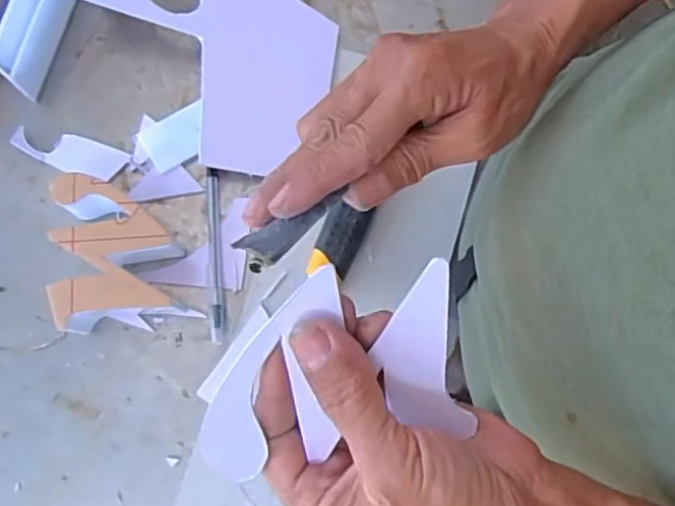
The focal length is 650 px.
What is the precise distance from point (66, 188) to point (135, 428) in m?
0.178

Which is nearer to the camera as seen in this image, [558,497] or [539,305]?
[558,497]

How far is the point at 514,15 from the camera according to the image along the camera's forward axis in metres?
0.331

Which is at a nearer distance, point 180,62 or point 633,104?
point 633,104

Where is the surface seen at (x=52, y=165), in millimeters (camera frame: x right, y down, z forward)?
(-221, -68, 501)

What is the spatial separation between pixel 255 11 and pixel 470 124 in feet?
0.916

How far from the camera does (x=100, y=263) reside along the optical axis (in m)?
0.448

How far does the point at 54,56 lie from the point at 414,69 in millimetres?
355

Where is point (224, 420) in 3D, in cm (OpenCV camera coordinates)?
(-4.5, 6.6, 25.6)

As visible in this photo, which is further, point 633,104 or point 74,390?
point 74,390

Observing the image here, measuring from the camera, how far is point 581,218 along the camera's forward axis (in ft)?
0.907

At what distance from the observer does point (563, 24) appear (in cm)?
31.9

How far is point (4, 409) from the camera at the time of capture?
18.46 inches

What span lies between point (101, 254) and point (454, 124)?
27.1 centimetres

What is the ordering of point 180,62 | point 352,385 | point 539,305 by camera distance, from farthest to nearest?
point 180,62, point 539,305, point 352,385

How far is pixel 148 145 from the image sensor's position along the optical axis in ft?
1.639

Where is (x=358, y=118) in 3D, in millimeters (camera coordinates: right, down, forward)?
(9, -61, 292)

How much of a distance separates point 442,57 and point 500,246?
100 millimetres

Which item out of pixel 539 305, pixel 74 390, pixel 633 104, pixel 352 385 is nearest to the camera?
pixel 352 385

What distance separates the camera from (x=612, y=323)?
26.3cm

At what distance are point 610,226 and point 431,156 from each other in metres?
0.085

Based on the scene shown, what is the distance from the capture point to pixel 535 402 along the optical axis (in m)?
0.313

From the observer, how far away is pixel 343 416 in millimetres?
238
